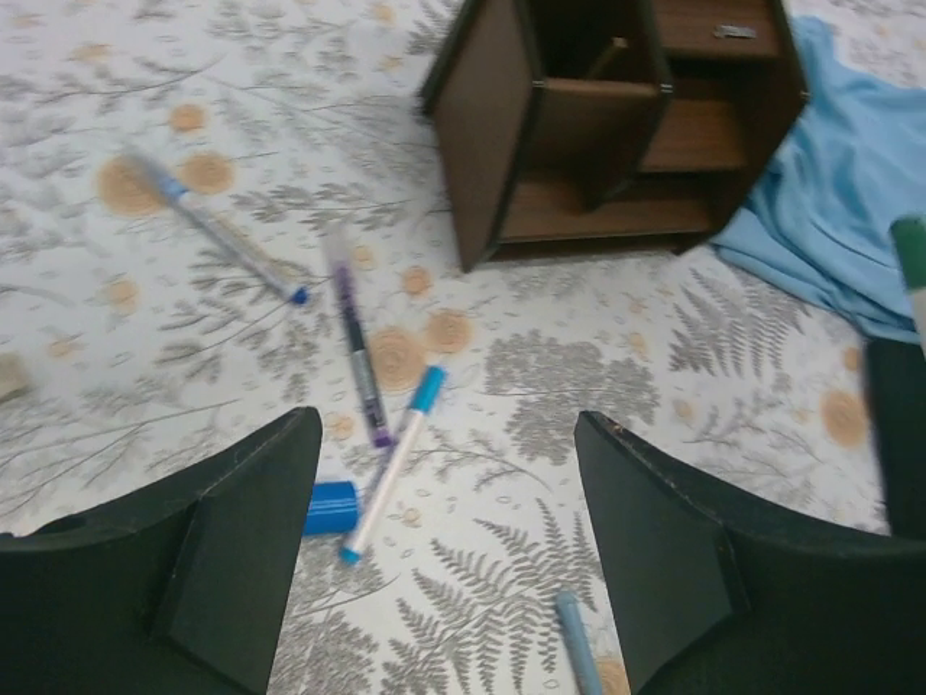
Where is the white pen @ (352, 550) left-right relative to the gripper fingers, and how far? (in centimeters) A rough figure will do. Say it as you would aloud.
five centimetres to the left

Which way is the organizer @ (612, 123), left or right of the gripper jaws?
right

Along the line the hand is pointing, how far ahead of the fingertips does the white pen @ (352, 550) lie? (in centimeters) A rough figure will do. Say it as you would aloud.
three centimetres

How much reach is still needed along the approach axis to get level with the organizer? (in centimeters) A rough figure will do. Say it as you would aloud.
twenty-two centimetres

